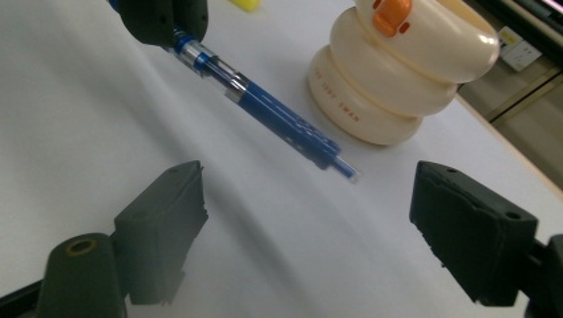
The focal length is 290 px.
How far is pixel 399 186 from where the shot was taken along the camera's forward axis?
0.21 metres

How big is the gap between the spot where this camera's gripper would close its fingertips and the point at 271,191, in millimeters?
48

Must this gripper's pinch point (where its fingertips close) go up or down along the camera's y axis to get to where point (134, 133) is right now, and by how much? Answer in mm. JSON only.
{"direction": "up", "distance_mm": 19}

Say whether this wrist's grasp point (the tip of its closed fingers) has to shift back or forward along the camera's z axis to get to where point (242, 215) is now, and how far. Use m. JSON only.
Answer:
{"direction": "forward", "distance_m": 0.029}

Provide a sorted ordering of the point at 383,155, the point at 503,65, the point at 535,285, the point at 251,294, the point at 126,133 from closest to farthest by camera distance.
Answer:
the point at 535,285
the point at 251,294
the point at 126,133
the point at 383,155
the point at 503,65

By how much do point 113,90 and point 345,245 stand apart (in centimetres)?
15.0

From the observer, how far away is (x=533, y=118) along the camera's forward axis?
46.35 inches

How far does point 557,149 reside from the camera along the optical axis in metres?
1.16

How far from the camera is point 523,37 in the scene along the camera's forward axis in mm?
834

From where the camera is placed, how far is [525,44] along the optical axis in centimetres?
109.9

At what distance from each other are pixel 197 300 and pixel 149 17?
4.34 inches

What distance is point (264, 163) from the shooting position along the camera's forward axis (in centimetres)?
16.7

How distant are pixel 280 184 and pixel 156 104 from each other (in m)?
0.08

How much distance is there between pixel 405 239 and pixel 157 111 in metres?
0.17

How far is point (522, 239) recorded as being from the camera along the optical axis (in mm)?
63

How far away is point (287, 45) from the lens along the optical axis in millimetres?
265

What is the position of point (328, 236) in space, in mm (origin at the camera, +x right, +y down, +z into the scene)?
(26, 42, 155)

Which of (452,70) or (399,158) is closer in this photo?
(452,70)

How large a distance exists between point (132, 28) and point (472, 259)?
14.0 cm

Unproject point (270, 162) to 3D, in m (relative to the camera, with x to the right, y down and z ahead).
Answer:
(-0.006, 0.002, 0.170)

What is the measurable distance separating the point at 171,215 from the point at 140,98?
4.37 inches

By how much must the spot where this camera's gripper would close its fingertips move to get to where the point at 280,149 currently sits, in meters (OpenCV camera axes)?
(-0.009, -0.012, 0.067)

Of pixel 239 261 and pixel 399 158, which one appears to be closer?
pixel 239 261

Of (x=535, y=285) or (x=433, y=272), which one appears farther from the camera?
(x=433, y=272)

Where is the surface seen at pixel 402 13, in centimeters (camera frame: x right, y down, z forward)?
(6.6, -7.8, 15.5)

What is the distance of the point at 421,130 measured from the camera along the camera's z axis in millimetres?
277

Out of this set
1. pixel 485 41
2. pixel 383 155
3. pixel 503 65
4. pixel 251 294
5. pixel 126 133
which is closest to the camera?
pixel 251 294
